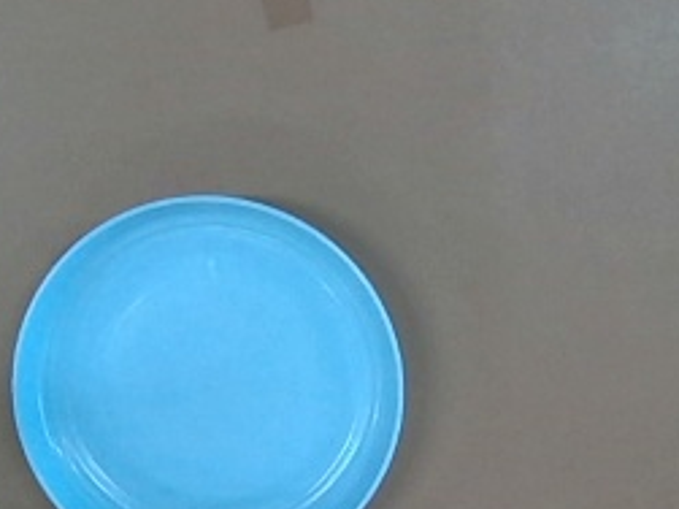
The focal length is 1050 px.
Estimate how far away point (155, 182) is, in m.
0.54
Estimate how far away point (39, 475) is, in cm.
53.0
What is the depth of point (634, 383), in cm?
55.4
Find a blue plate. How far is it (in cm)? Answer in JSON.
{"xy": [206, 391], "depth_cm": 54.7}
